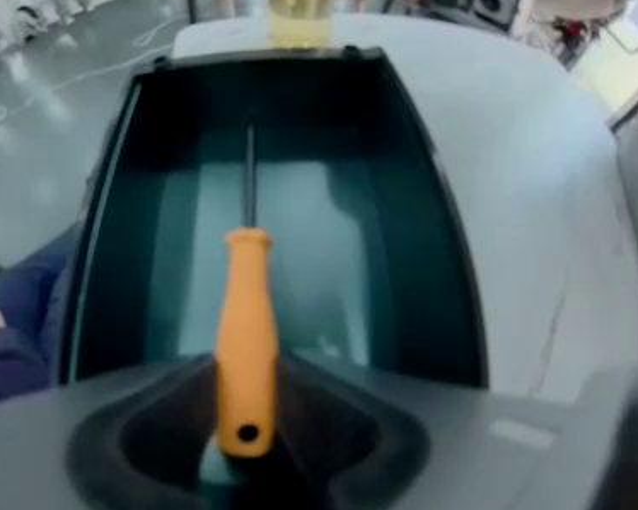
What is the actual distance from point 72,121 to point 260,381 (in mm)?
1734

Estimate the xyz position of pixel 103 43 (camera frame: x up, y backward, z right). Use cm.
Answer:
(161.0, -107.4, -150.4)

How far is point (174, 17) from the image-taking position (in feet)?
3.977

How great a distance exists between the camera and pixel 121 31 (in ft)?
3.706

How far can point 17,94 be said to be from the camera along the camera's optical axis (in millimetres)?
848

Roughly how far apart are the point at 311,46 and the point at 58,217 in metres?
1.289

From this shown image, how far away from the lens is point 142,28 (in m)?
1.154

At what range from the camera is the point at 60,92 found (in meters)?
0.913

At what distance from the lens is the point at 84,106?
3.019 feet

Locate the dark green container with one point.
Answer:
(108,237)

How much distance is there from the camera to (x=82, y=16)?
3.838 feet

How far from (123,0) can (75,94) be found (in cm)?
154.9

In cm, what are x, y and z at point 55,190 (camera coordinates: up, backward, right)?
(29.6, -78.5, -124.7)

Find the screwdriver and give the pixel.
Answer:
(243, 326)

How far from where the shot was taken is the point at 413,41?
25.3 centimetres

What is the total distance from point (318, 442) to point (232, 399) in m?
0.041
